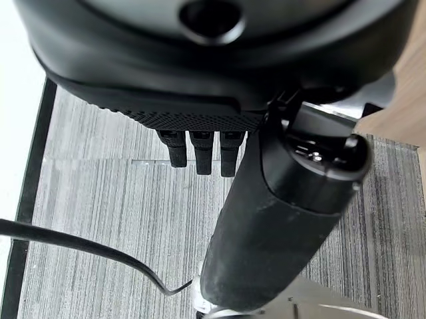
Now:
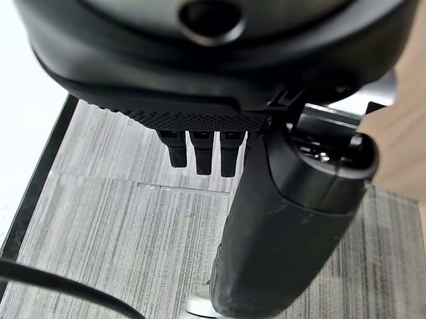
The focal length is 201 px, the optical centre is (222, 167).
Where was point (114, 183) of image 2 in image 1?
[109, 162]
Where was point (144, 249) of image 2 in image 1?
[148, 223]
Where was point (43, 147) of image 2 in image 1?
[31, 135]
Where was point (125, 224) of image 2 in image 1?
[126, 202]
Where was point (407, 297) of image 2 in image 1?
[405, 242]
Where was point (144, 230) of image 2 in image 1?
[144, 205]
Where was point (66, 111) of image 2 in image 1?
[46, 95]
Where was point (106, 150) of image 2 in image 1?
[95, 131]
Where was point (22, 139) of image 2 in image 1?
[8, 129]
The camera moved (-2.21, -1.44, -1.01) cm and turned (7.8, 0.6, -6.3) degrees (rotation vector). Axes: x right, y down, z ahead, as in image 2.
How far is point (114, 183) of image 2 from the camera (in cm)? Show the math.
Same point in image 1: (109, 162)
Lens distortion: small
With the camera's turn undone = (109, 162) rotated by (-7.8, -0.6, 6.3) degrees = (106, 177)
Parallax in x = 106 - 114 = -8 px, too small to triangulate
Depth ~ 60.4 cm
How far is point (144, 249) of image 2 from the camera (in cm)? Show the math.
Same point in image 1: (148, 223)
Lens distortion: small
With the camera's turn undone = (148, 223) rotated by (-7.8, -0.6, 6.3) degrees = (135, 245)
Parallax in x = 135 - 144 = -9 px, too small to triangulate
Depth ~ 52.8 cm
